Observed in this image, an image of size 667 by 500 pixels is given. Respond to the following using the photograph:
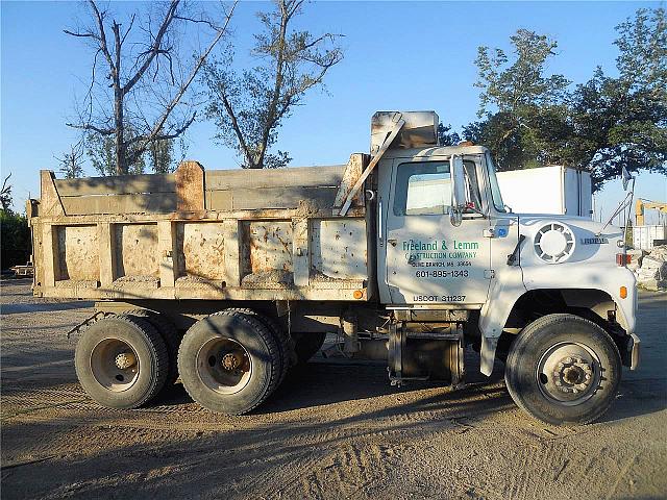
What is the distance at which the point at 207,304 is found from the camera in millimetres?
6738

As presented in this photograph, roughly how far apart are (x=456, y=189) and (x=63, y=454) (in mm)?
4637

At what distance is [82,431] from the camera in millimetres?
5812

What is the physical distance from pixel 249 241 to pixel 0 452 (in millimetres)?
3145

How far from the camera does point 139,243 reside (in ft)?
21.3

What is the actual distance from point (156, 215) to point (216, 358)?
179 cm

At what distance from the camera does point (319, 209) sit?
5.96 m

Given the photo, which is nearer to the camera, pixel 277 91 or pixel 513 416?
pixel 513 416

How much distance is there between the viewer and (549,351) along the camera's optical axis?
5676mm

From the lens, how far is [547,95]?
971 inches

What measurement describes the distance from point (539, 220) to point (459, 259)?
0.94 m

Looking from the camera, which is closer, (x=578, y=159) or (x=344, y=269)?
(x=344, y=269)

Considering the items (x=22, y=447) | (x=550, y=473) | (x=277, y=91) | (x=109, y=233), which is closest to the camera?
(x=550, y=473)

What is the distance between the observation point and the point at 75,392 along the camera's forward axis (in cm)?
729

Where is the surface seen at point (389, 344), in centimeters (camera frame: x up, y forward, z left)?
(-103, 608, -61)

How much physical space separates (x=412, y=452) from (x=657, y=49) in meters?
24.2

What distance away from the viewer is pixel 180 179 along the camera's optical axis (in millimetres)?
6414

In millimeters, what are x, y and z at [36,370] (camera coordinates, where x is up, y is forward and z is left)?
(-1830, 8469, 4507)

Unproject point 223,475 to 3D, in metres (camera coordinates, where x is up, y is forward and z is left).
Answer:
(-1.89, 4.66, 0.92)

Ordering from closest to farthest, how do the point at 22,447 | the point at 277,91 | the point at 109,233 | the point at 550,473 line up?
1. the point at 550,473
2. the point at 22,447
3. the point at 109,233
4. the point at 277,91

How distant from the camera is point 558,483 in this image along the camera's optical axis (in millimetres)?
4406

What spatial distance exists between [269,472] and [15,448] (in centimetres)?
263

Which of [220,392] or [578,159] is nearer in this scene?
[220,392]
